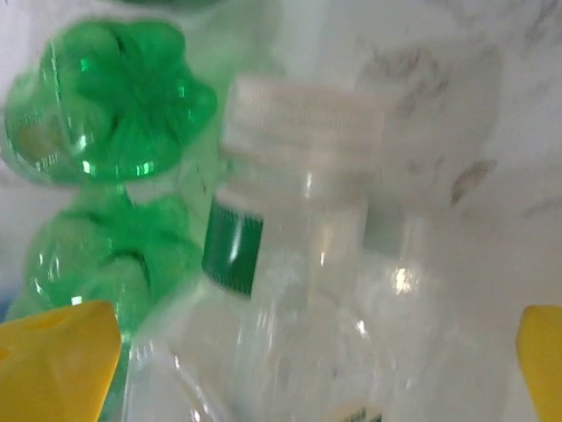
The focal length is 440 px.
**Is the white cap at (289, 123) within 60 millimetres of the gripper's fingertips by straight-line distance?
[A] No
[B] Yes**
B

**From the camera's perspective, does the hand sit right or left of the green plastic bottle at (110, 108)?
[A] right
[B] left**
A

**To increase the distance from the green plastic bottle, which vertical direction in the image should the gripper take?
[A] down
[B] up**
A

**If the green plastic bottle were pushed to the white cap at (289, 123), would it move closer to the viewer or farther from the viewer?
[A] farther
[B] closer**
B

